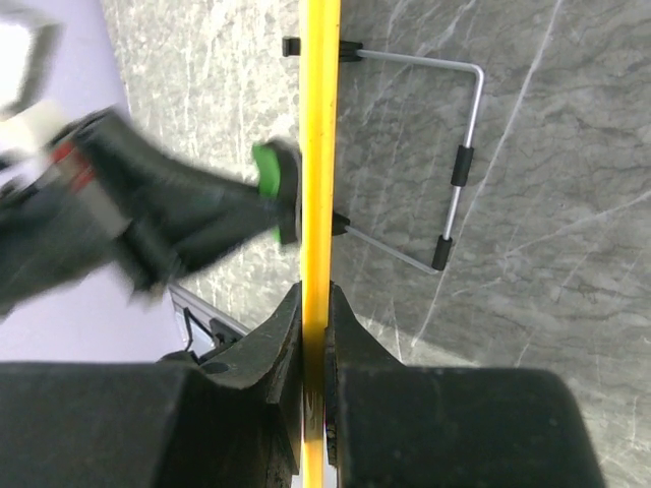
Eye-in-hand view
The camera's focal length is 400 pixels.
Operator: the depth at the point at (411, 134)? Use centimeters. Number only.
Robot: 29.5
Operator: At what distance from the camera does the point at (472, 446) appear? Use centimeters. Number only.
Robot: 2.9
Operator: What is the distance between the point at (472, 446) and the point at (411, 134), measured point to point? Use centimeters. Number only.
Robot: 28.6
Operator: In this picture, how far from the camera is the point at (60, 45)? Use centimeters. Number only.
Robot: 64.6
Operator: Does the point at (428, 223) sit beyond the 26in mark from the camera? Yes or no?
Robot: No.
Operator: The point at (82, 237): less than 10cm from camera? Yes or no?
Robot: No.
